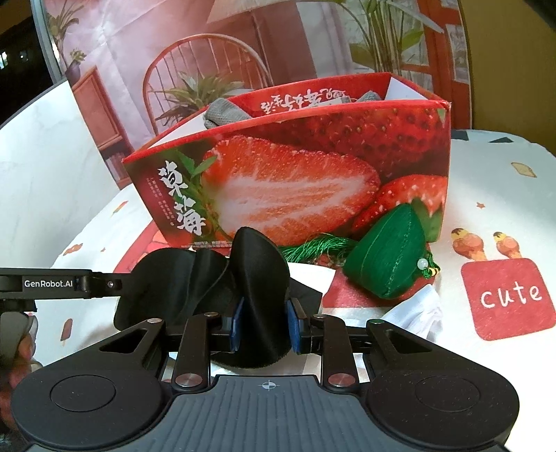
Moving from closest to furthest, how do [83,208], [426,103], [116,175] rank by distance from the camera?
[426,103] → [116,175] → [83,208]

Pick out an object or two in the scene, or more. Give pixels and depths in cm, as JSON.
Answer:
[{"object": "green tassel", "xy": [316, 249], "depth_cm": 22.1}]

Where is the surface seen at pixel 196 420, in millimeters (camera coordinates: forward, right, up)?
(43, -14, -37)

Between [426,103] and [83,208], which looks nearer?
[426,103]

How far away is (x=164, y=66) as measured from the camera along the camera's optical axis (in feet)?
1.88

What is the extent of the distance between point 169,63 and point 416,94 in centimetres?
66.7

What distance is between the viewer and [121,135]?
30.47 inches

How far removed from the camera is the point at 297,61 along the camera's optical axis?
1.649 feet

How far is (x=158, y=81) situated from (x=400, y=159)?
2.405ft

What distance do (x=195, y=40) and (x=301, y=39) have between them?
276 mm

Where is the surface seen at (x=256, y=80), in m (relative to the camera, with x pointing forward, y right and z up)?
(0.562, -0.020, 0.403)

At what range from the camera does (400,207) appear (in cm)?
17.5

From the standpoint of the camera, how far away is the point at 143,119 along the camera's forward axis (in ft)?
2.34

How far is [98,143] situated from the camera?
2.702ft

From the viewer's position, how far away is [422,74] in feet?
1.38

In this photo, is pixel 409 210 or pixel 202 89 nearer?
pixel 409 210

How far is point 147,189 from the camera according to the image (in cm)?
25.3

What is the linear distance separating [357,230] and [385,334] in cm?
15.2
